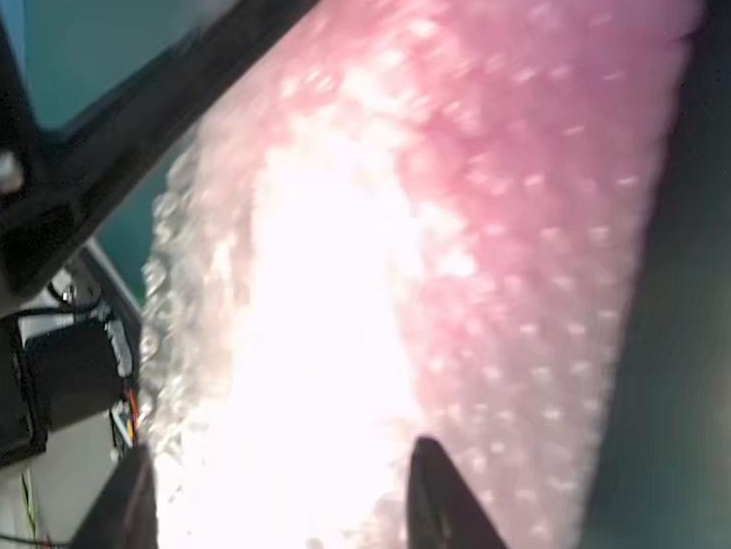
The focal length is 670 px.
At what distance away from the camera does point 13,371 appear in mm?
432

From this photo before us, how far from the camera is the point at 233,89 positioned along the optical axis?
14.4cm

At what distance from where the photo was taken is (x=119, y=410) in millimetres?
532

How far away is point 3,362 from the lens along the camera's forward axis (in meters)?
0.429

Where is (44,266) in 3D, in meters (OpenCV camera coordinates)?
(-0.057, -0.001, 0.114)

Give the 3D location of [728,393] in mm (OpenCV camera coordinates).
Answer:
(82, 23, 180)

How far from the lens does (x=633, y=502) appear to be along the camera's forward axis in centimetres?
20.7

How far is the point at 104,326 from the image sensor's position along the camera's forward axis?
1.607 feet

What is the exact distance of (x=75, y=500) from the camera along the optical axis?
665 mm

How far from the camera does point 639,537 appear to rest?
8.22 inches

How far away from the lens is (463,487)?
0.097m

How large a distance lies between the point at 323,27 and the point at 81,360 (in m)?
0.399

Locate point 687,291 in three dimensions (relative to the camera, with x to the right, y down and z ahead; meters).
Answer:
(0.075, 0.001, 0.179)
